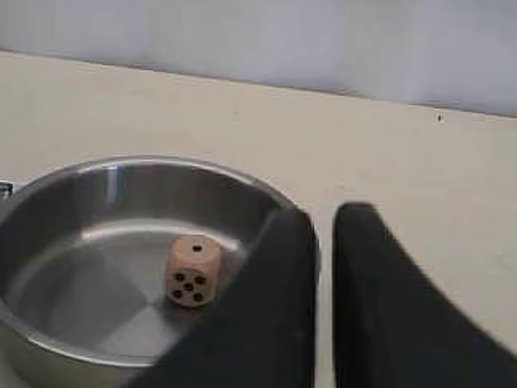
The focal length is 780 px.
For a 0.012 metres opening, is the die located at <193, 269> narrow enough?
No.
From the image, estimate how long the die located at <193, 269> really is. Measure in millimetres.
40 millimetres.
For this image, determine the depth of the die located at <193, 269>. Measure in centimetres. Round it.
43 centimetres.
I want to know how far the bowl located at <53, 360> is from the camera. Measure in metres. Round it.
0.34 metres.
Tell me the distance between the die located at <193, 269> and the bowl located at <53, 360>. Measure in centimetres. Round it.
10 centimetres.
